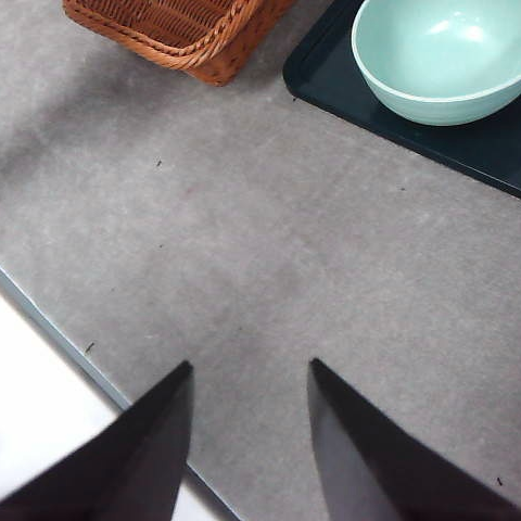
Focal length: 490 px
The estimated depth of the bowl near (457, 55) from the camera is 345 mm.
The estimated depth of the basket near (186, 27) from the camera is 448 mm.
For a straight-on approach to the basket near (186, 27), shift the end effector 57 mm to the left and 107 mm up.
To line the gripper up with the bowl near (457, 55) in its own frame, it must move 80 mm up.
For the fingers to line up with the bowl near (457, 55), the hand should shift 146 mm to the right.
